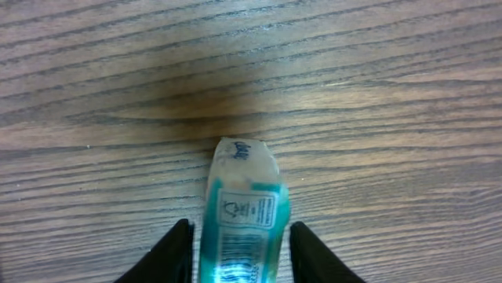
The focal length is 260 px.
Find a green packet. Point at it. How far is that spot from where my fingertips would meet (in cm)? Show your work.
Where the fingertips would meet: pixel (248, 233), depth ~ 9.5 cm
Green packet: pixel (246, 215), depth ~ 7.5 cm
Forward = object depth - fingertip depth = 7.5 - 9.5 = -2.0 cm
Right of the fingertips ~ 0.0 cm
Down from the fingertips ~ -1.3 cm
Total distance = sqrt(forward**2 + right**2 + down**2) = sqrt((-2.0)**2 + 0.0**2 + (-1.3)**2) = 2.4 cm
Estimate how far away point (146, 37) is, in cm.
11.0
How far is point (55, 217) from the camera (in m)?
0.126
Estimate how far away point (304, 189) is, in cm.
13.8
